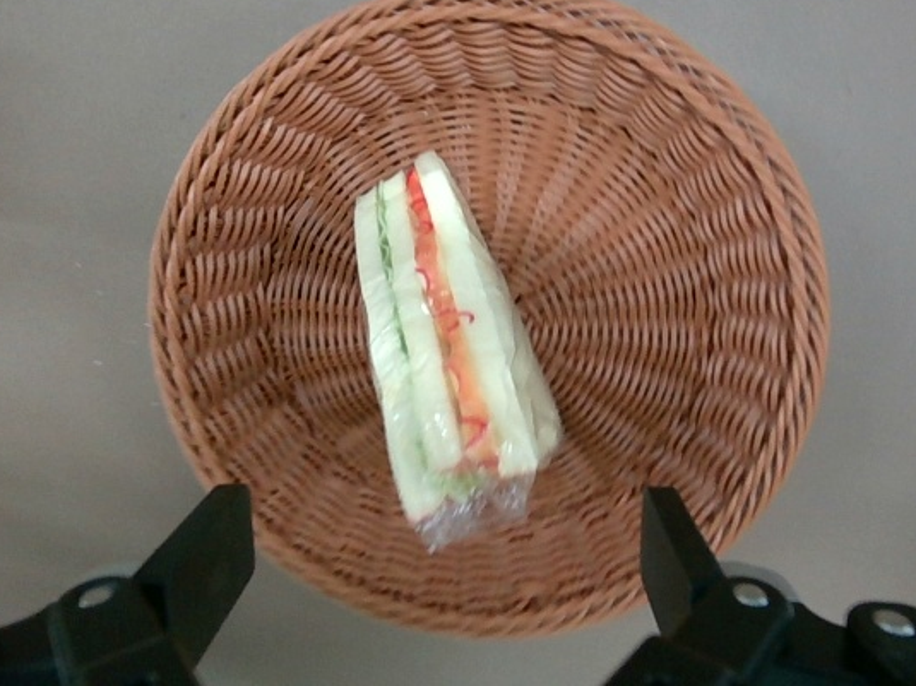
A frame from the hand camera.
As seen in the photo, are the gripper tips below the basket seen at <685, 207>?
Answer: Yes.
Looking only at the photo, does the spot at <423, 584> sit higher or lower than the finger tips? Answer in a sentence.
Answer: In the photo, the spot at <423, 584> appears lower than the finger tips.
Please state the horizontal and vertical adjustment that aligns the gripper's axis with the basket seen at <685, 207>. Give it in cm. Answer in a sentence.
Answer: In the gripper's frame, pointing the fingers straight at the basket seen at <685, 207> calls for a shift of 10.0 cm to the right and 6.3 cm up.
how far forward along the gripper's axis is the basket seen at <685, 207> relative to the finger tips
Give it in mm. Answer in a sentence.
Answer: Counting only the direction the gripper points, the basket seen at <685, 207> is ahead of the jaw tips by 163 mm.
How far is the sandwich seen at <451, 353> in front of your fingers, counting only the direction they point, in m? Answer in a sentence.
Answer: Counting only the direction the gripper points, the sandwich seen at <451, 353> is ahead of the jaw tips by 0.078 m.
